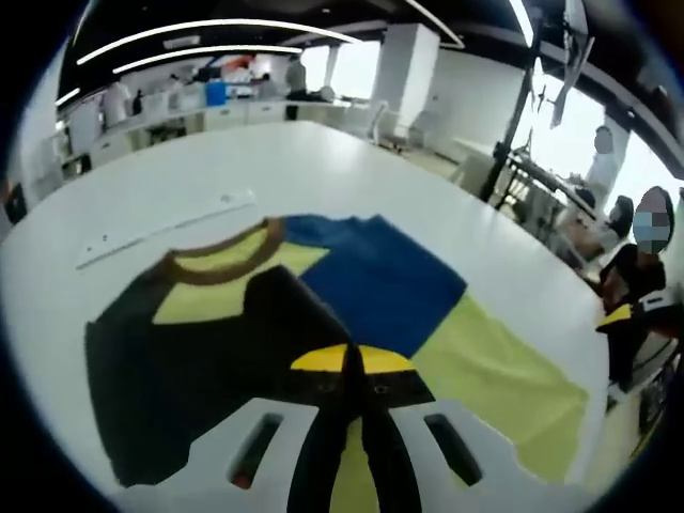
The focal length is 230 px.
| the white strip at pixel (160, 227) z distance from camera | 209 millimeters |
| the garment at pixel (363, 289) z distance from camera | 193 millimeters |
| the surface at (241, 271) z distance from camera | 184 millimeters |
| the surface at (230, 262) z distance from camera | 190 millimeters |
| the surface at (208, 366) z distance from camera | 114 millimeters |
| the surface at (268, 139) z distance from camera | 548 millimeters |
